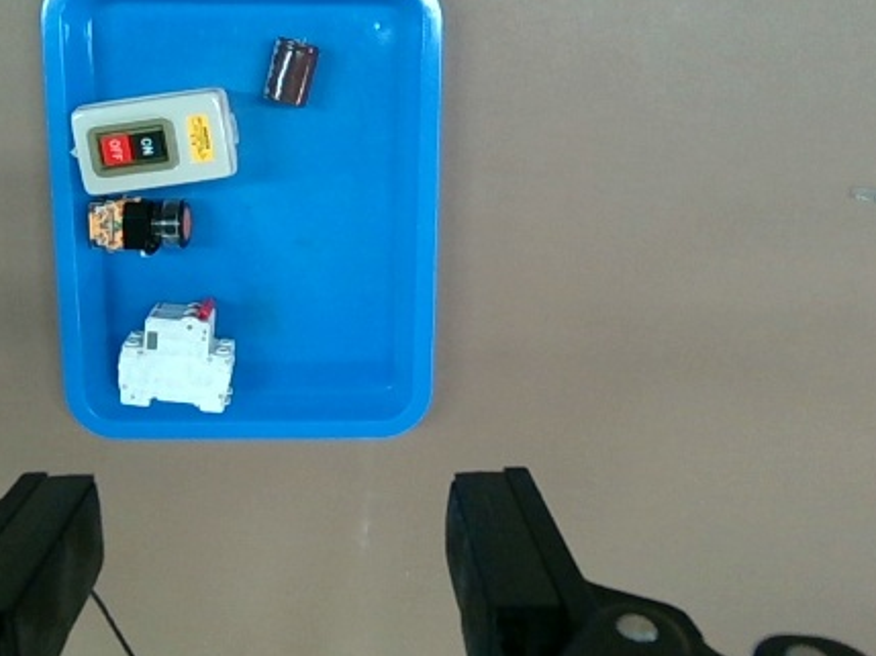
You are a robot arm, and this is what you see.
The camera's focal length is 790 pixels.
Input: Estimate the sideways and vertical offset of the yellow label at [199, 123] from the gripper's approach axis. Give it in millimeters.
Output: 71 mm to the left, 90 mm up.
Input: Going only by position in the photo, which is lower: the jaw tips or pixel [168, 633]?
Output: Pixel [168, 633].
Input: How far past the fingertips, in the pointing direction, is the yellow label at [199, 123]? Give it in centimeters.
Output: 35.3 cm.
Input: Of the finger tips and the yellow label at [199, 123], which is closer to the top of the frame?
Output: The yellow label at [199, 123].
